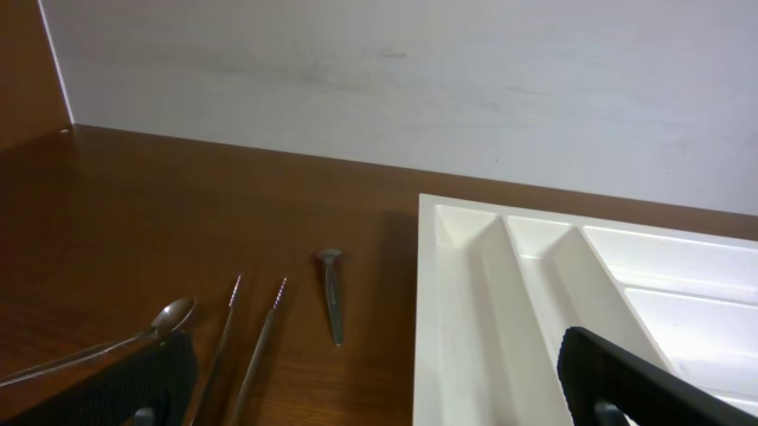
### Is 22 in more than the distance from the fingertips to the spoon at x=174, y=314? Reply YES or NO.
YES

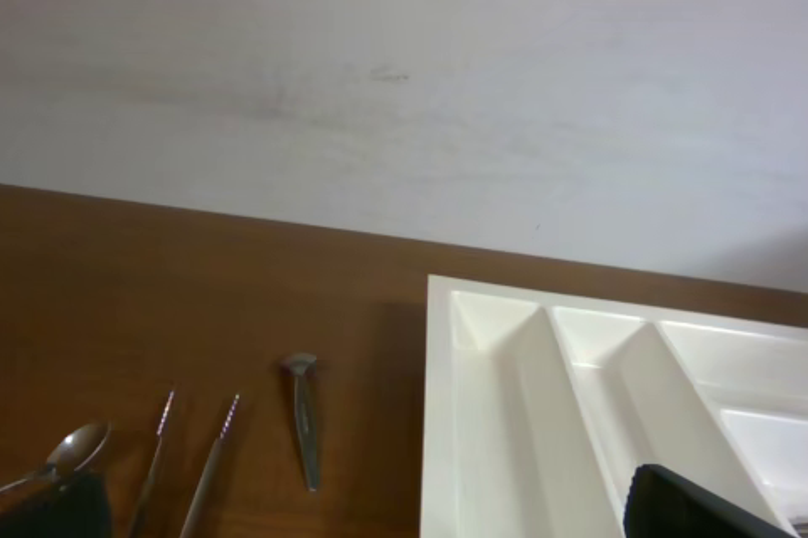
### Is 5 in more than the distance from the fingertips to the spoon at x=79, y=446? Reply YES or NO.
NO

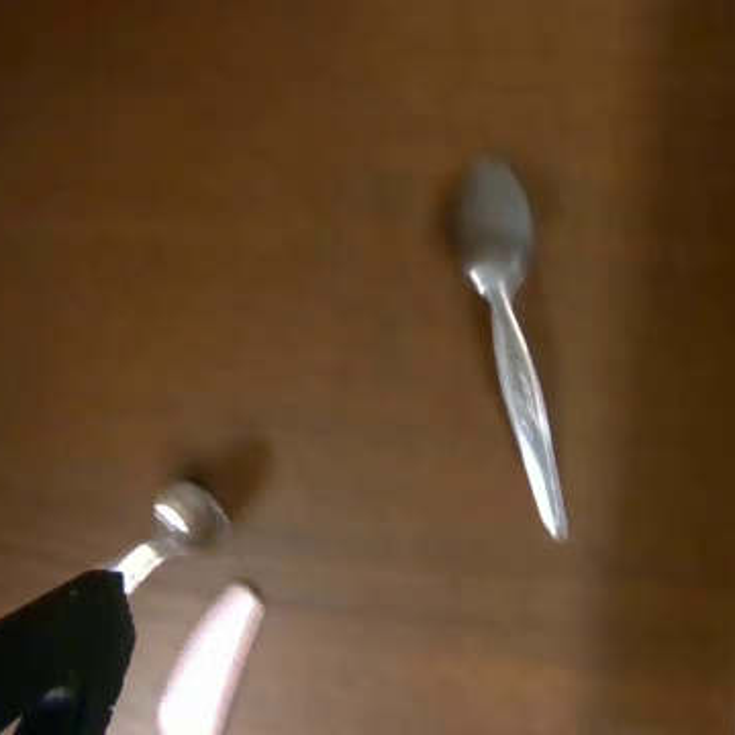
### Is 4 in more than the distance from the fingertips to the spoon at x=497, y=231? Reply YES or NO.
NO

